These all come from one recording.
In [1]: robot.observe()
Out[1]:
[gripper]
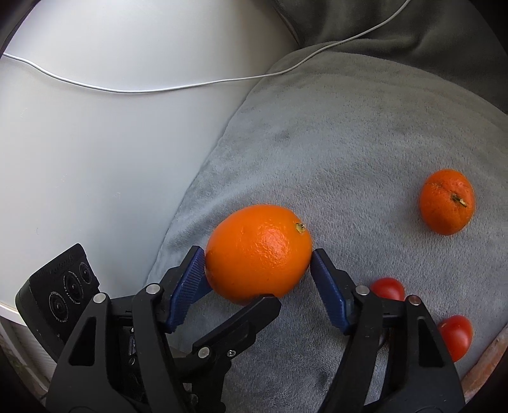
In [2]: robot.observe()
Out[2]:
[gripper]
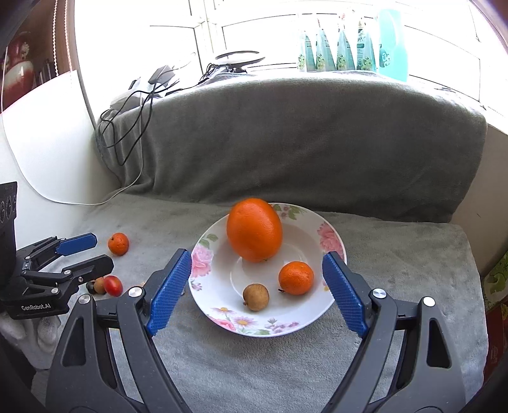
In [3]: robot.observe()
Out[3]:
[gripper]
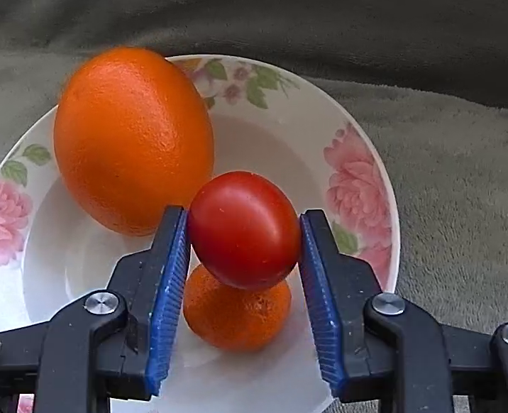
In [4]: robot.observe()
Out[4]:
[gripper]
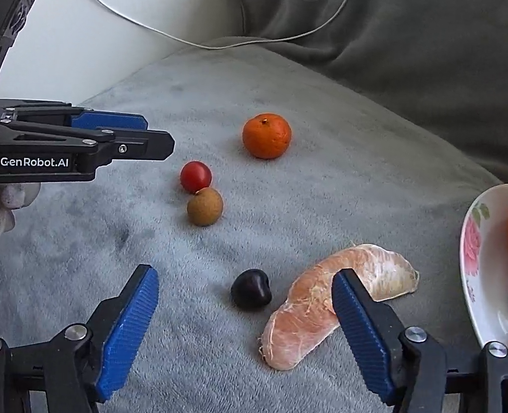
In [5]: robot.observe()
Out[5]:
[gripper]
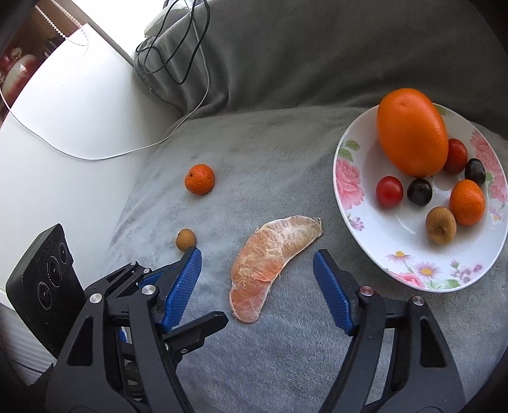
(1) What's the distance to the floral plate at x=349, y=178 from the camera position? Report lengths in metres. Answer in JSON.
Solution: {"result_m": 0.146}
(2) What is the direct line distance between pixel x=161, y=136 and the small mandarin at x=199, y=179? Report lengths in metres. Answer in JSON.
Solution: {"result_m": 0.280}
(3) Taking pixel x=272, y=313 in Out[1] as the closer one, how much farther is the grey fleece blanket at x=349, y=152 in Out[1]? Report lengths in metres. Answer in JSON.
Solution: {"result_m": 0.042}
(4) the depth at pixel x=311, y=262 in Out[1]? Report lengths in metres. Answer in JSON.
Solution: {"result_m": 0.109}
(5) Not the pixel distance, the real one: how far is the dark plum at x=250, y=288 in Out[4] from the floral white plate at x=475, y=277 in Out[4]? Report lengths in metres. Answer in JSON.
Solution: {"result_m": 0.147}
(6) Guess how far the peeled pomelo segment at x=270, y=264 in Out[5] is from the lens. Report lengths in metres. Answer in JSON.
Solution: {"result_m": 0.154}
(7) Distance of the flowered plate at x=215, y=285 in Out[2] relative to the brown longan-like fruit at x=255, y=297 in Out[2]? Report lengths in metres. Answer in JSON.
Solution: {"result_m": 0.054}
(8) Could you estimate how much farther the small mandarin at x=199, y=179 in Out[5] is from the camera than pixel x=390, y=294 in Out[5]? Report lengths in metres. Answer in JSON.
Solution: {"result_m": 0.129}
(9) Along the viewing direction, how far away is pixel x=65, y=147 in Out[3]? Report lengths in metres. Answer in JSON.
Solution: {"result_m": 0.157}
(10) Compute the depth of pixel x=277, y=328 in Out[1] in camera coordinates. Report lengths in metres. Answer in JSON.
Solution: {"result_m": 0.121}
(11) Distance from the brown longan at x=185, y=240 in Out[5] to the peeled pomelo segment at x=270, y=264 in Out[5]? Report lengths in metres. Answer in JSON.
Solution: {"result_m": 0.112}
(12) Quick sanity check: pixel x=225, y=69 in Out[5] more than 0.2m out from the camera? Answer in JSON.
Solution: {"result": true}
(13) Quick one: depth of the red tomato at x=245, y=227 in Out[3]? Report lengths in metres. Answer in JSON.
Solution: {"result_m": 0.110}
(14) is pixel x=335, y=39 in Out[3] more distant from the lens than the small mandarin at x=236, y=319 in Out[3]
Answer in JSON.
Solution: {"result": true}
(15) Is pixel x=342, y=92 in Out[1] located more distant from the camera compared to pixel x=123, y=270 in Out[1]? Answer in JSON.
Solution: {"result": false}
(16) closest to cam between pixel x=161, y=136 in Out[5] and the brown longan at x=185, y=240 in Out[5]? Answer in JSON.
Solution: {"result": "brown longan at x=185, y=240 in Out[5]"}
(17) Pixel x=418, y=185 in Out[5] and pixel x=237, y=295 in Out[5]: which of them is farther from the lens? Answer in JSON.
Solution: {"result": "pixel x=237, y=295 in Out[5]"}
